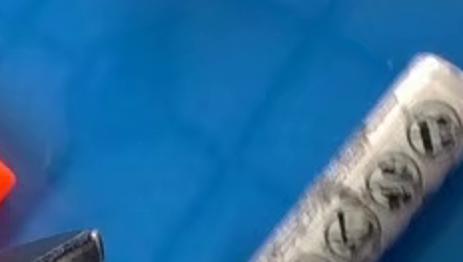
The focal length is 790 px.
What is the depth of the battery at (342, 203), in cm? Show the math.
Real size ≈ 1.3 cm
Edge pixels: (316, 182), (390, 243)
Size in pixels = √((390 - 316)² + (243 - 182)²) = 96 px
Distance = focal length · real size / size in pixels = 790 · 1.3 / 96 = 10.7 cm
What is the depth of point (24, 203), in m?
0.13
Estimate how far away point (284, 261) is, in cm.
10.9
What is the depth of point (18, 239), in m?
0.13
